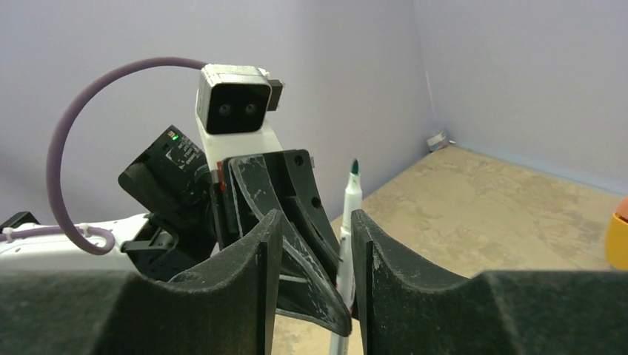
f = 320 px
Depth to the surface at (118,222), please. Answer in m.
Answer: 0.351 m, roughly.
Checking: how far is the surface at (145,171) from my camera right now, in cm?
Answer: I'd estimate 27.1 cm.
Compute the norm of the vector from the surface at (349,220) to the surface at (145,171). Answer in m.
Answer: The distance is about 0.202 m.
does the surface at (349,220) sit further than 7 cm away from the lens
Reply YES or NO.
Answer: YES
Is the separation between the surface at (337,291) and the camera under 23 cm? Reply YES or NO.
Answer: YES
